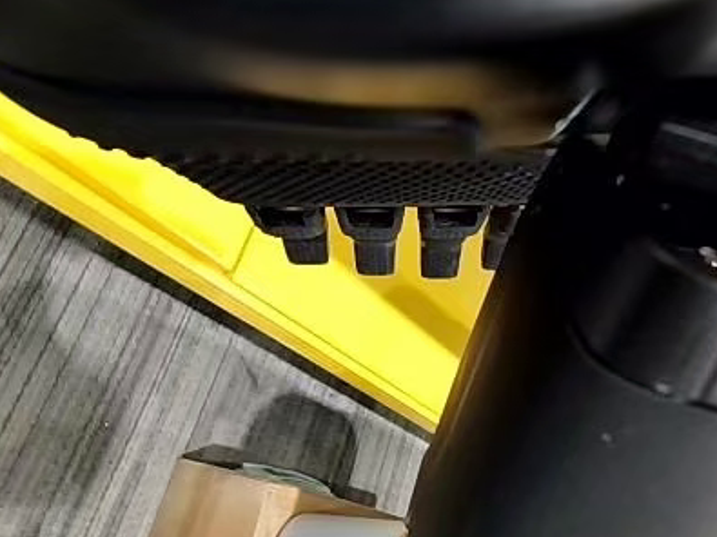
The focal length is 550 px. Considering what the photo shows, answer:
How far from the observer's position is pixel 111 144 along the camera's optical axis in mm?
67

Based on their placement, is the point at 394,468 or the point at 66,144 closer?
the point at 66,144

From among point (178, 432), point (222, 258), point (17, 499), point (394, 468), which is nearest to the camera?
point (222, 258)

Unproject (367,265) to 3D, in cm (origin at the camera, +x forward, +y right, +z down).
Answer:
(18.1, 0.4, -0.1)

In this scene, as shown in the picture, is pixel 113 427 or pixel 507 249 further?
pixel 113 427

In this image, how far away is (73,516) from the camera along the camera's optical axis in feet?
1.904

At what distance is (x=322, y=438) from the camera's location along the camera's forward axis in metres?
0.807

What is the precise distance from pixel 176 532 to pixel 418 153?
60.9cm

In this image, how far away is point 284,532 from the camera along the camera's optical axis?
0.473 metres

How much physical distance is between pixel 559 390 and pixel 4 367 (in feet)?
2.044

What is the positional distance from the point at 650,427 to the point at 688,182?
2.3cm

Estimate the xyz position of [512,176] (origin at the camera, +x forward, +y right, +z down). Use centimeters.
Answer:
(8.1, 2.3, -1.4)

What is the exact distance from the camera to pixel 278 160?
0.075m

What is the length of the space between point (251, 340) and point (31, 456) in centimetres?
26.4

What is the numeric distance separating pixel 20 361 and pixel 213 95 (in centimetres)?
60.5

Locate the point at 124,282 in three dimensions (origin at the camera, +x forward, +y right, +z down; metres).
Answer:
(0.631, -0.253, 0.017)

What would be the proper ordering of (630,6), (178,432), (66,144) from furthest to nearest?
(178,432)
(66,144)
(630,6)

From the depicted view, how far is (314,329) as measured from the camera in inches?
21.72

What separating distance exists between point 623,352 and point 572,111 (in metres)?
0.024

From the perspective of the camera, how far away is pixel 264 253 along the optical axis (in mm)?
514

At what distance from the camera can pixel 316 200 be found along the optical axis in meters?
0.095

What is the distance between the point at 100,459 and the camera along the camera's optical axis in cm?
60.1

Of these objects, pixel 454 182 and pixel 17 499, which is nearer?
pixel 454 182
